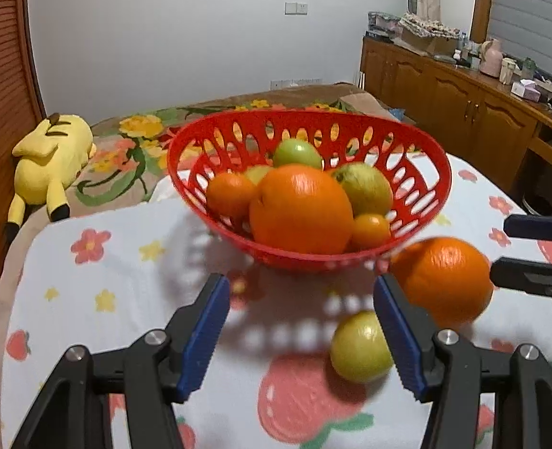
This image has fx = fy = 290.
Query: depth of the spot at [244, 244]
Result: ~17.3 cm
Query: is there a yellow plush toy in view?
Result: Yes, on the left
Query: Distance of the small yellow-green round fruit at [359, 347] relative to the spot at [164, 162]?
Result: ~92.3 cm
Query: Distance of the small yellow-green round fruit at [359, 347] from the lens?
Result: ~17.1 cm
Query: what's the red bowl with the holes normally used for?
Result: Holding or draining food
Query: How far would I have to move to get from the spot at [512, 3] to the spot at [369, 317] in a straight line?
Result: ~213.2 cm
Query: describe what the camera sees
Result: A red perforated bowl of orange and green fruit sits above a floral tablecloth, with more fruit on the table, gripper fingers in the foreground and a yellow plush toy at the left.
